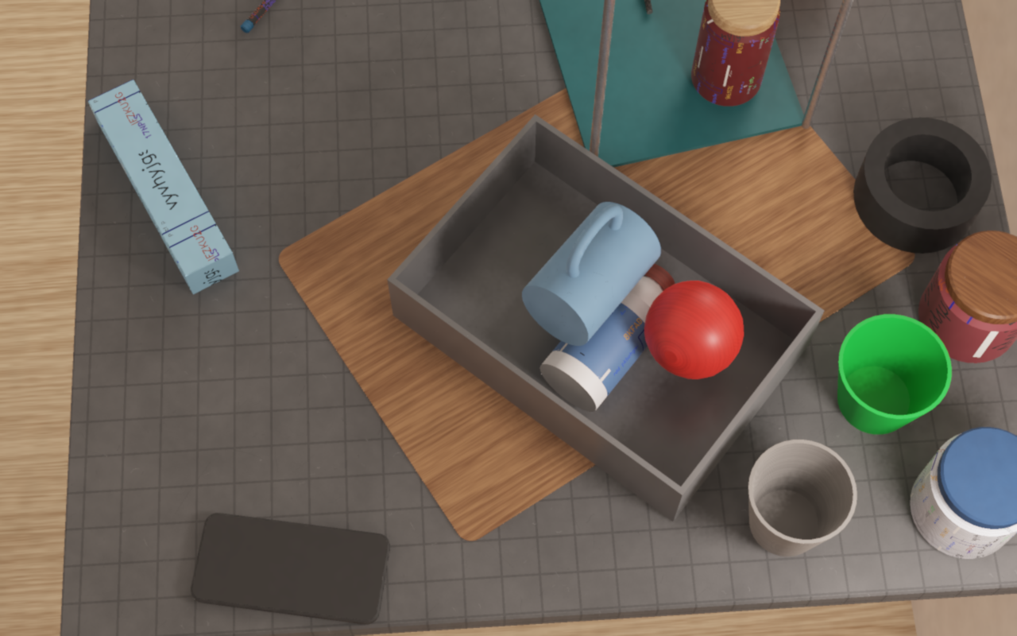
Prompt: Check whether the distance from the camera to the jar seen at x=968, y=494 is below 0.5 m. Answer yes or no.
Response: No.

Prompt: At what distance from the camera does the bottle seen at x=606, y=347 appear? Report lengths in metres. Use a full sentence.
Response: The estimated depth of the bottle seen at x=606, y=347 from the camera is 1.31 m.

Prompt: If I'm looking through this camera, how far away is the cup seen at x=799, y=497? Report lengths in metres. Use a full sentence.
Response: From where the picture was taken, the cup seen at x=799, y=497 is about 1.32 m away.

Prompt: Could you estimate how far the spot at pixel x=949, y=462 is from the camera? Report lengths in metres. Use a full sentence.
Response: Along the camera's viewing axis, the spot at pixel x=949, y=462 is 1.24 m out.

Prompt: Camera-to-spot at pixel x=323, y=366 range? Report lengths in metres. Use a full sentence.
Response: The range from the camera to the spot at pixel x=323, y=366 is 1.37 m.

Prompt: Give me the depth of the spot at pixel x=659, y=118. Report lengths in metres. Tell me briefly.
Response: The depth of the spot at pixel x=659, y=118 is 1.46 m.

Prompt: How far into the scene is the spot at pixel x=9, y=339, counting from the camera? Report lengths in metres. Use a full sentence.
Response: The estimated depth of the spot at pixel x=9, y=339 from the camera is 2.38 m.

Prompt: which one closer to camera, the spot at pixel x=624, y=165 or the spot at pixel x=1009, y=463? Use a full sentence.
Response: Of the spot at pixel x=624, y=165 and the spot at pixel x=1009, y=463, the lower depth value goes to the spot at pixel x=1009, y=463.

